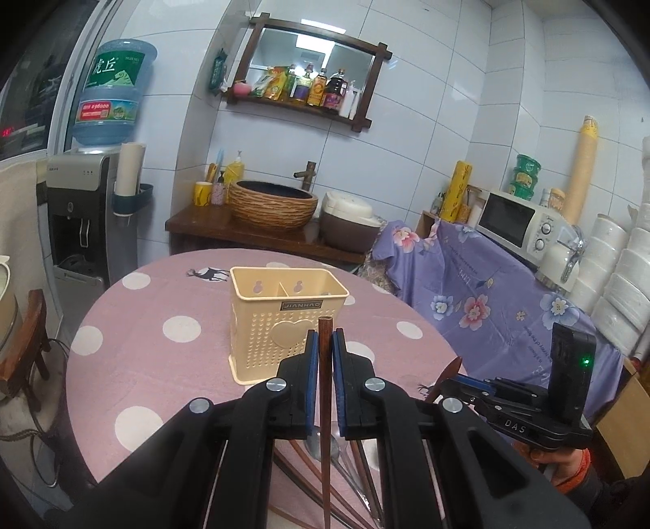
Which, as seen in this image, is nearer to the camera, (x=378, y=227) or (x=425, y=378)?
(x=425, y=378)

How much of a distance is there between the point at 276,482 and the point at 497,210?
4.258 ft

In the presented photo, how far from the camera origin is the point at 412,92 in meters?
1.085

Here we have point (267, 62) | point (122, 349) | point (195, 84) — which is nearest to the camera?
point (122, 349)

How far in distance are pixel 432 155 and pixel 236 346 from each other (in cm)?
148.1

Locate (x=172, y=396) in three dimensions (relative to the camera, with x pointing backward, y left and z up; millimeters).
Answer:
(-256, 203, -164)

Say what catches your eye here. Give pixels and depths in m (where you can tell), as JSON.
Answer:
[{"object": "woven basin", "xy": [272, 204], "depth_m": 0.862}, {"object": "brown chopstick", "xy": [325, 411]}, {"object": "water dispenser", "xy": [81, 228]}, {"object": "cream perforated utensil holder", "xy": [280, 322], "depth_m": 0.288}, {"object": "pink dotted table", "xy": [163, 366], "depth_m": 0.289}]

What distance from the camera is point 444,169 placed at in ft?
4.391

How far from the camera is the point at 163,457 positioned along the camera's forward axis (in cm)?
4.2

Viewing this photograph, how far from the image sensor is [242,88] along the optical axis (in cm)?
89.2

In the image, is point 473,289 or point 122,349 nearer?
point 122,349

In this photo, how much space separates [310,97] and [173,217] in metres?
0.827

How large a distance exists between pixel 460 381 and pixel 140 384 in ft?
1.293

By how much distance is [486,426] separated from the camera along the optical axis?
2.11 inches

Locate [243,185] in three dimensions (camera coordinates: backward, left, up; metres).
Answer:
(-1.042, 0.371, 0.398)

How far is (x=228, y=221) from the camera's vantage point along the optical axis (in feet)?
3.018

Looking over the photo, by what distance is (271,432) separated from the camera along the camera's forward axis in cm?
6.3

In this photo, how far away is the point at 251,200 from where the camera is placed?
85.3cm
